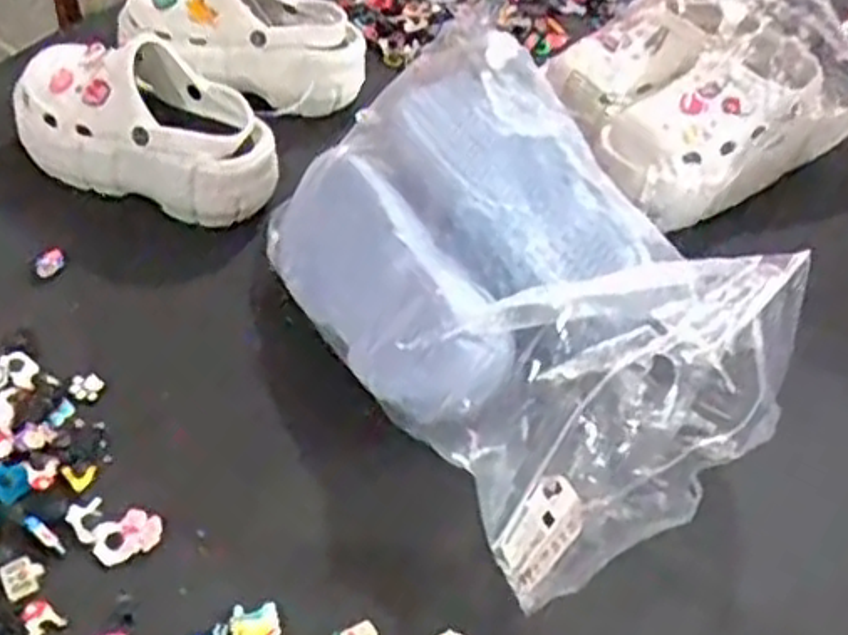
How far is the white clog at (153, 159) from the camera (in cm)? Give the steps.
Edge pixels: (13, 87), (279, 171)
True span: about 23.9 cm
Span in the image = sqrt((279 - 13)^2 + (171 - 87)^2) = 279 px
Focal length: about 980 px
Depth = focal length * true span / span in the image = 980 * 23.9 / 279 = 83.9 cm
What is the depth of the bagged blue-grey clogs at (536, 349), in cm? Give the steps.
Edge pixels: (327, 148), (694, 515)
True span: about 37.3 cm
Span in the image = sqrt((694 - 327)^2 + (515 - 148)^2) = 519 px
Depth = focal length * true span / span in the image = 980 * 37.3 / 519 = 70.4 cm
